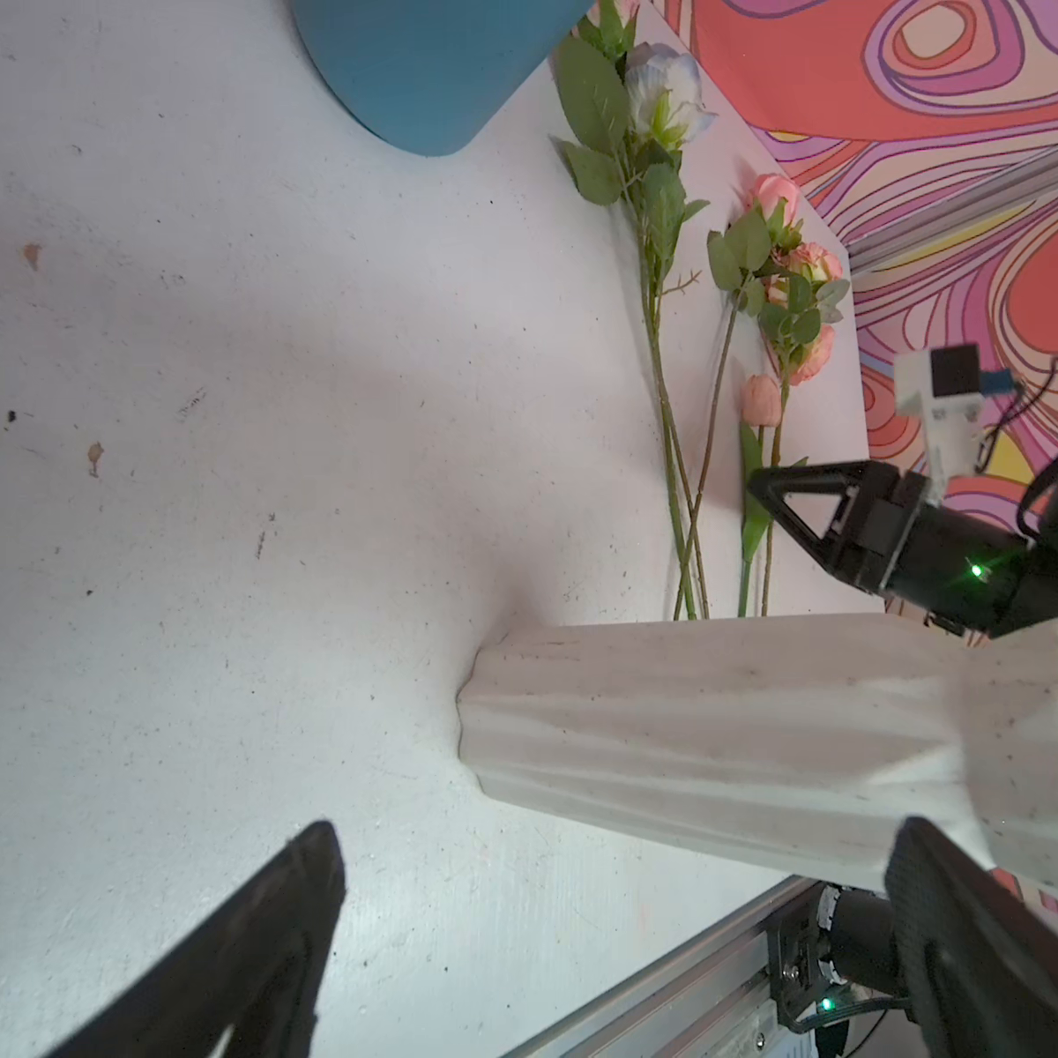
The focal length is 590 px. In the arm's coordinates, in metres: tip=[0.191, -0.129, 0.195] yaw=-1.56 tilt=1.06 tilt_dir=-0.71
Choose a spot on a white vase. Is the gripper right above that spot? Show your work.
White vase: at (727, 722)
Going straight down, the gripper lands at: (223, 758)
Offset right in the image: about 0.092 m
Offset up in the image: about 0.013 m
Image right, in the arm's axes = (cos(yaw), sin(yaw)) = (cos(-1.56), sin(-1.56)) = (0.011, -1.000)
Image up, in the arm's axes = (-sin(yaw), cos(yaw)) = (1.000, 0.011)
Move = offset right * image right + offset up * image up = 0.092 * (0.011, -1.000) + 0.013 * (1.000, 0.011) = (0.014, -0.092) m
Target = tip + move = (0.191, -0.129) + (0.014, -0.092) = (0.205, -0.221) m
Length of the move = sqrt(0.014^2 + (-0.092)^2) = 0.093 m
Lined up (within 0.02 m)? 0.093 >= 0.02, so no
